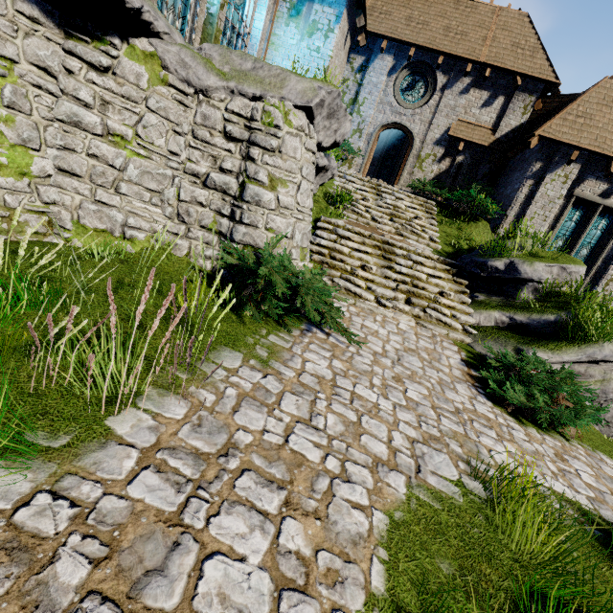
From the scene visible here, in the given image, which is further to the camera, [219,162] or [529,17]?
[529,17]

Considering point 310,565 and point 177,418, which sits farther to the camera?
point 177,418

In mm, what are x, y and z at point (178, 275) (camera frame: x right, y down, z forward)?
(-2348, -572, 5629)

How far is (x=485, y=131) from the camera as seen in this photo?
47.7 ft

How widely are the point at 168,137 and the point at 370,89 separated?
521 inches

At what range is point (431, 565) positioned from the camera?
7.85 feet

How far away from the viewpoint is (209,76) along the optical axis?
5500 mm

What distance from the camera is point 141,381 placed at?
2852mm

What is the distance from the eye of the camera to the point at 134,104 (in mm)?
5293

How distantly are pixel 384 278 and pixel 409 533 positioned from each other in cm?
664

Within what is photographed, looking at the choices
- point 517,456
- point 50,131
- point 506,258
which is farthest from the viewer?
point 506,258

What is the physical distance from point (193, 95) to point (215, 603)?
692cm

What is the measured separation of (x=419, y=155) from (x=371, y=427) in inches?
610

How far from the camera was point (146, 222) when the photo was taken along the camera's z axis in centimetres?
579

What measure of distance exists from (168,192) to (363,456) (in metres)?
5.58

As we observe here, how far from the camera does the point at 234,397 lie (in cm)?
314

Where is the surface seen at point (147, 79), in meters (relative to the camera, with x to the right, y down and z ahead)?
(-2.73, -3.89, 5.25)

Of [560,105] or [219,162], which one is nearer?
[219,162]

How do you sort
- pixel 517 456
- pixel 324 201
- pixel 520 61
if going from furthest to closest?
pixel 520 61 > pixel 324 201 > pixel 517 456

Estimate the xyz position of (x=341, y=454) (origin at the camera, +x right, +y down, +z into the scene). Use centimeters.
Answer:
(34, 145, 300)

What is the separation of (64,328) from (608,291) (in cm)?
1748

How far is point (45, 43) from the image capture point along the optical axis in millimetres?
4617

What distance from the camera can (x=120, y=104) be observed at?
205 inches
